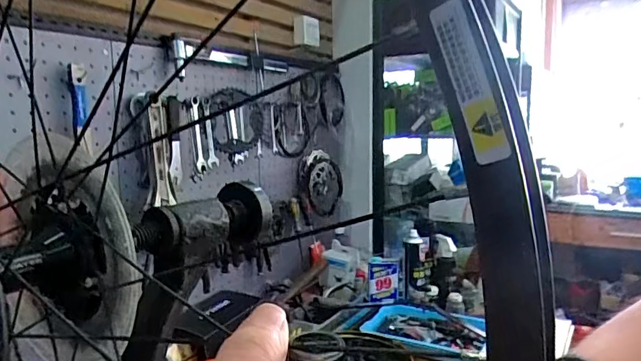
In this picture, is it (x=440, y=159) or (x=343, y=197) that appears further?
(x=440, y=159)

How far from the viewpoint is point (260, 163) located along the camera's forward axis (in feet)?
4.482

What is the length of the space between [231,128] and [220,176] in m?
0.123

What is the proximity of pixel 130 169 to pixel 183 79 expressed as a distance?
0.760 feet

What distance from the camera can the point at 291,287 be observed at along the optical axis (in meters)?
1.453

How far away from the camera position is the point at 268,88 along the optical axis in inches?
55.56

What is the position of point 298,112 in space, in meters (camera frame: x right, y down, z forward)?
(-0.067, -0.203, 1.465)

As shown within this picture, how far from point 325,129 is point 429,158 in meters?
0.533

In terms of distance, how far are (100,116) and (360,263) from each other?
0.979 metres

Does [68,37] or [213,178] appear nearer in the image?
[68,37]

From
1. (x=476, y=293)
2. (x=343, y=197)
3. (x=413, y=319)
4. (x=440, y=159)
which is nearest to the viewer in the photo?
(x=413, y=319)

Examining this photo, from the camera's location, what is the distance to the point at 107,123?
97.1 cm

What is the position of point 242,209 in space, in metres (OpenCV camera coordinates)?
(-0.070, 0.026, 0.437)

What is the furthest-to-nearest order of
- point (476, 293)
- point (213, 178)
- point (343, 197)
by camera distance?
point (343, 197) > point (476, 293) > point (213, 178)

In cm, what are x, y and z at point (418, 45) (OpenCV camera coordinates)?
(34.9, -48.0, 173.9)

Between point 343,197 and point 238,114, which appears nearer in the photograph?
point 238,114

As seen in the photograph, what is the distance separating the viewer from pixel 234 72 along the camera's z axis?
1.179 metres

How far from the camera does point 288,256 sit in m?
1.509

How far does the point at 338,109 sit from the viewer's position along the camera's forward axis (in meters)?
1.619

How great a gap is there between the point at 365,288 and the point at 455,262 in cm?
30.1

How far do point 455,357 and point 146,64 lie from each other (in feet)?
3.245

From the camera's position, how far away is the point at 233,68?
1.170 metres

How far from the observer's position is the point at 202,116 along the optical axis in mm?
1128
